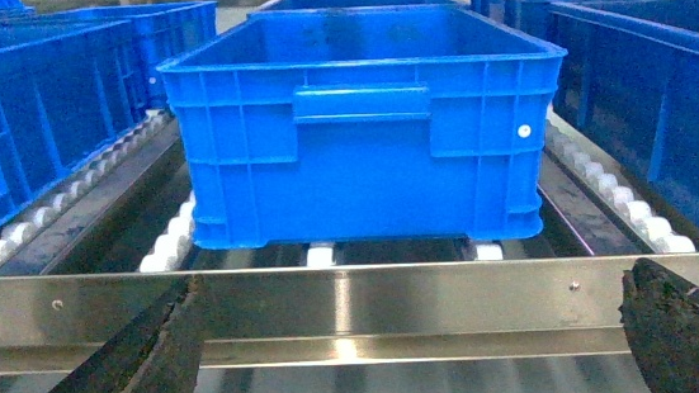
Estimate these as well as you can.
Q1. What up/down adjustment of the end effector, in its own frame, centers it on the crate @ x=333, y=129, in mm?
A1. down by 96

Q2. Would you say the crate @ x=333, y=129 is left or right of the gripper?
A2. left

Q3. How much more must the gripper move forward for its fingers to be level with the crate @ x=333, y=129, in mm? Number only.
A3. 295

